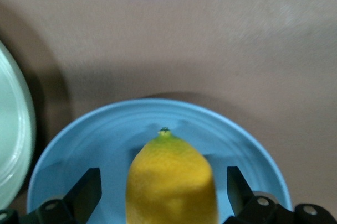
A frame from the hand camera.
[request] fingers to the lemon at pixel (x=169, y=183) how far
(1) 4 cm
(2) 8 cm
(3) 14 cm
(4) 24 cm
[reply] 1
